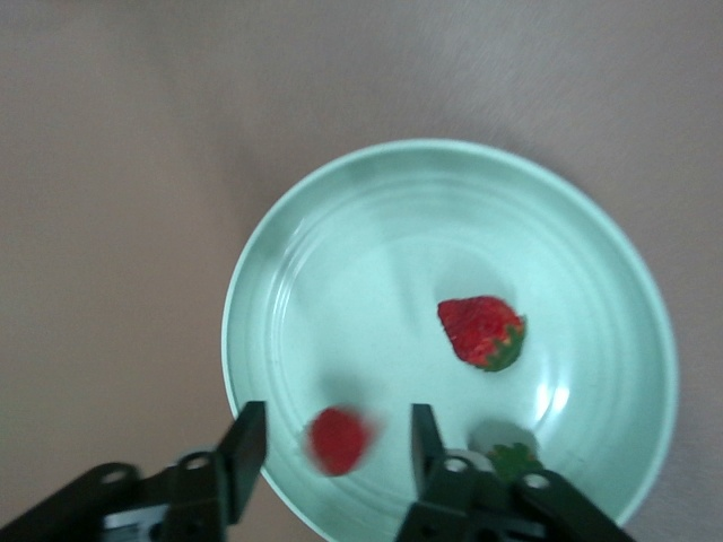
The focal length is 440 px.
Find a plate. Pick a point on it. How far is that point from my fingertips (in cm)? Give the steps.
Where the fingertips would meet: at (337, 441), depth ~ 16.4 cm
Plate: at (374, 226), depth ~ 20.9 cm
Ahead = object depth - fingertip depth = 20.9 - 16.4 = 4.5 cm
Right of the fingertips ~ 1.5 cm
Down from the fingertips ~ -8.6 cm
Straight-line distance = sqrt(ahead**2 + right**2 + down**2) = sqrt(4.5**2 + 1.5**2 + (-8.6)**2) = 9.8 cm
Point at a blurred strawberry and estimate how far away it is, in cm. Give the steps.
Pixel: (339, 439)
Opposite edges: (316, 461), (360, 417)
Size in pixels = sqrt((360 - 316)**2 + (461 - 417)**2) = 62 px
Actual size ~ 2.7 cm
Depth = focal length * actual size / size in pixels = 440 * 2.7 / 62 = 19.2 cm
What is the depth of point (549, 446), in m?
0.196
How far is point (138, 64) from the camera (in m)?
0.252
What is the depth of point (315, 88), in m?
0.219
